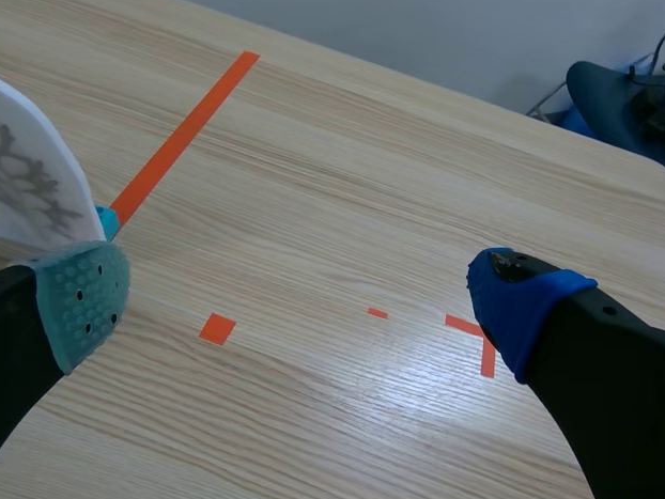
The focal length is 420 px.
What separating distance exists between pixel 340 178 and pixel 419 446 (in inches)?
9.30

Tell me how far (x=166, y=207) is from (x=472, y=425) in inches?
11.28

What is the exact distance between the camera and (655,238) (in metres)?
0.43

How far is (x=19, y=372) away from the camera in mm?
82

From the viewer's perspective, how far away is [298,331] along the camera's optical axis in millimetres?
305

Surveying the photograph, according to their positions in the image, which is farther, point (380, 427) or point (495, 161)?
point (495, 161)

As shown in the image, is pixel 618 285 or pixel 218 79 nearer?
pixel 618 285

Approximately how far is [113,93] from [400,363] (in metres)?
0.36

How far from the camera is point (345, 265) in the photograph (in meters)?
0.34

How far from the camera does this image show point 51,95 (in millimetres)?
387

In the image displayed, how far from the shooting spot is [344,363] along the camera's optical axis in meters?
0.30

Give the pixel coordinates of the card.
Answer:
[30,185]

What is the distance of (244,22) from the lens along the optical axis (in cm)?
50.8

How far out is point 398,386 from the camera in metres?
0.30

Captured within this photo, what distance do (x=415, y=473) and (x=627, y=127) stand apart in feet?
4.13

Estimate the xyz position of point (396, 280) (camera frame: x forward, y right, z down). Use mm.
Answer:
(345, 52, 25)

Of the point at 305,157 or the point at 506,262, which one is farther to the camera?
the point at 305,157

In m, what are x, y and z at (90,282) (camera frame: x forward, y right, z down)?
(0.100, -0.058, 0.008)
